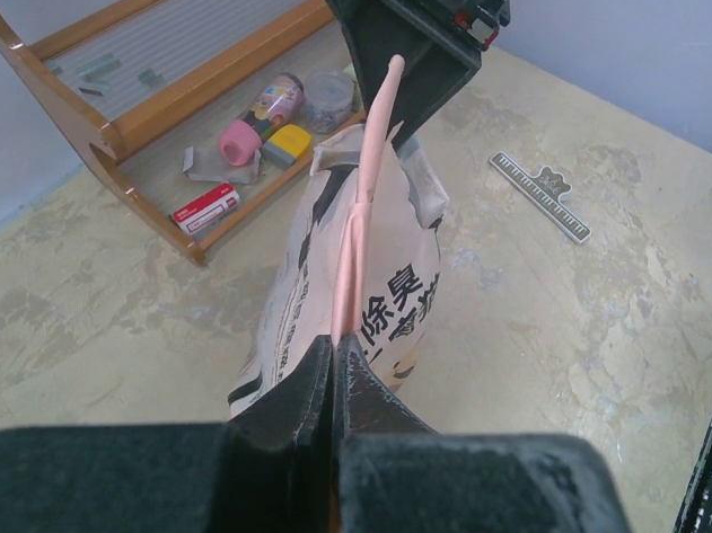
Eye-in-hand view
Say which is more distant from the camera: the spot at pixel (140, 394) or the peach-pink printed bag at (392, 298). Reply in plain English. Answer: I'd go with the spot at pixel (140, 394).
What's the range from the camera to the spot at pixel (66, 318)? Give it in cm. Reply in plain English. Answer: It's roughly 43.5 cm from the lens.
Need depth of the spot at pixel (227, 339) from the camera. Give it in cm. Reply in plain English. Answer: The depth is 43.2 cm.
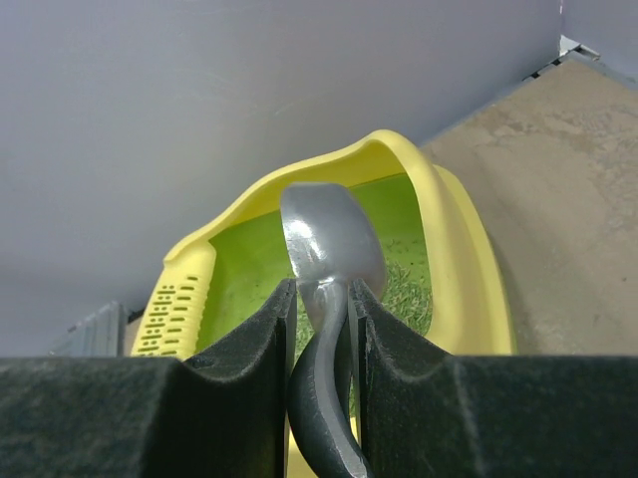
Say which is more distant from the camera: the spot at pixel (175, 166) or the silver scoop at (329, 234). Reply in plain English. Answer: I'd go with the spot at pixel (175, 166).
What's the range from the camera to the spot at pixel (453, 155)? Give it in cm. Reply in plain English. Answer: It's roughly 47.2 cm from the lens.
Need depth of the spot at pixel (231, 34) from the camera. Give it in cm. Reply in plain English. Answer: The depth is 39.2 cm.
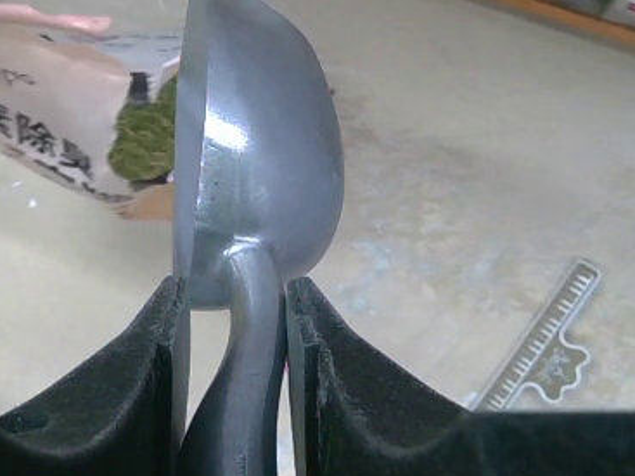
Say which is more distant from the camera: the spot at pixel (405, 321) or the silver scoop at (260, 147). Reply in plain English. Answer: I'd go with the spot at pixel (405, 321).
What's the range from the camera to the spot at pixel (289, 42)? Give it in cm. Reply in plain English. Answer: It's roughly 18.4 cm from the lens.
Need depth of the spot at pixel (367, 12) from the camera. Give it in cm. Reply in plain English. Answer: The depth is 52.8 cm.
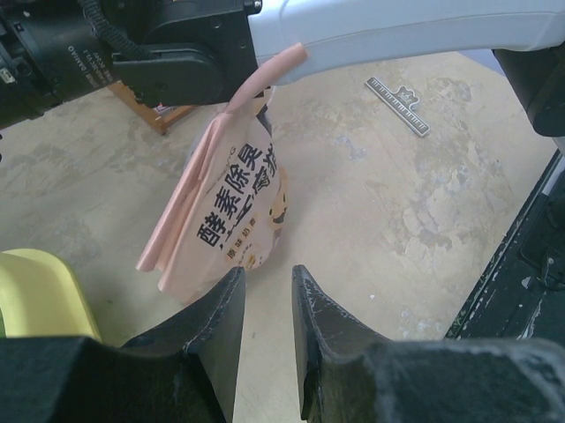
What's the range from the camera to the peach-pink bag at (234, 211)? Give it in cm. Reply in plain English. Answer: It's roughly 29.6 cm from the lens.
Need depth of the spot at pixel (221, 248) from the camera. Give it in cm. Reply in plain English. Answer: The depth is 29.3 cm.
